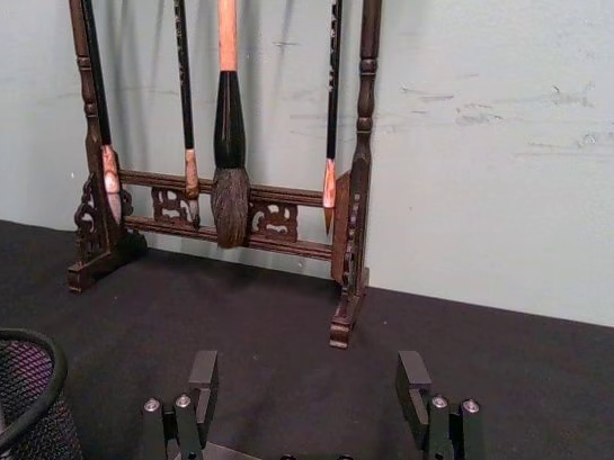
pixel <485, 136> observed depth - 13.8 inches.
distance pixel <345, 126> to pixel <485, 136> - 4.4 inches.
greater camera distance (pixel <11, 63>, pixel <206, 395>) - Pixel <11, 63>.
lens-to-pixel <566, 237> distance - 14.0 inches.
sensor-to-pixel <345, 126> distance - 15.0 inches.
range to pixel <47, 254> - 18.8 inches.
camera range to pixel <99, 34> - 16.9 inches.
